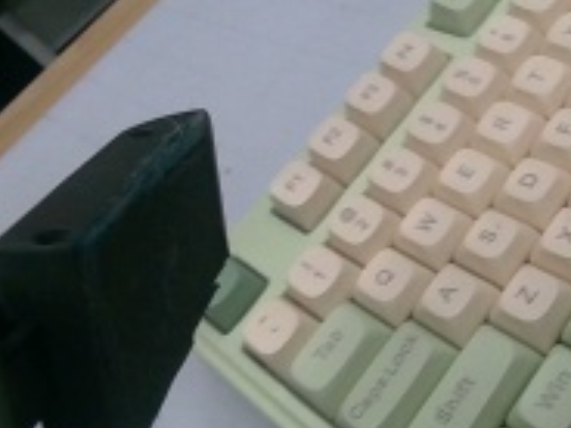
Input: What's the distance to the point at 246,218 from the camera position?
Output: 226 mm
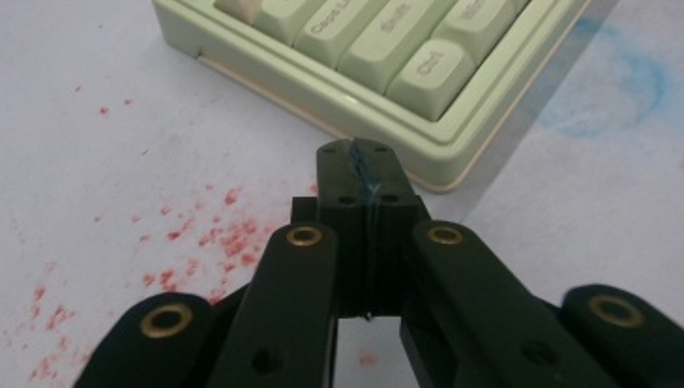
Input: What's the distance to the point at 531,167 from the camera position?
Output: 130 mm
